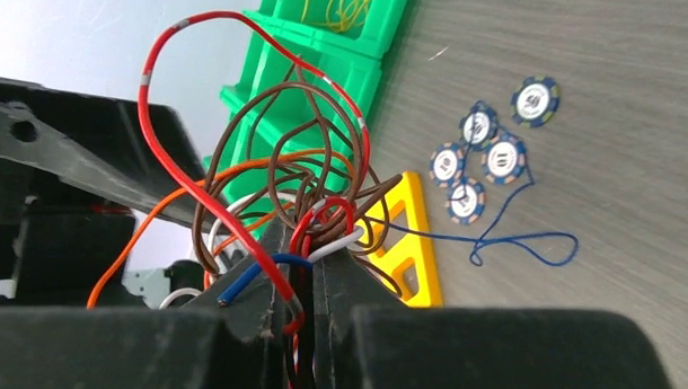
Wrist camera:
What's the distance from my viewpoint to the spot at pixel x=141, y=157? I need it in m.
Roughly 0.186 m from the viewpoint.

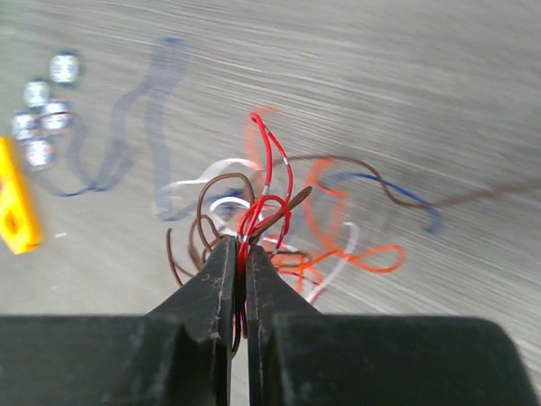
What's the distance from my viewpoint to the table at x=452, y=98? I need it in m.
Roughly 0.221 m from the viewpoint.

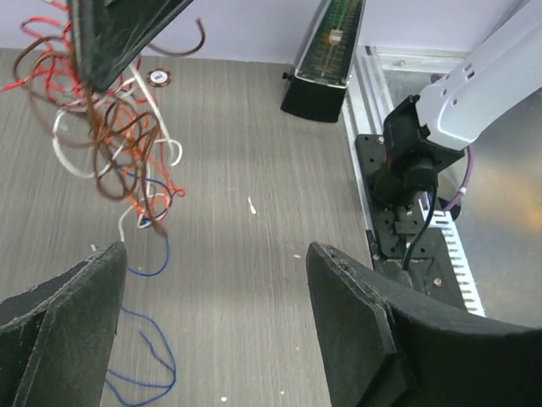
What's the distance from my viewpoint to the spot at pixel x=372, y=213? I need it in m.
Roughly 0.542 m from the viewpoint.

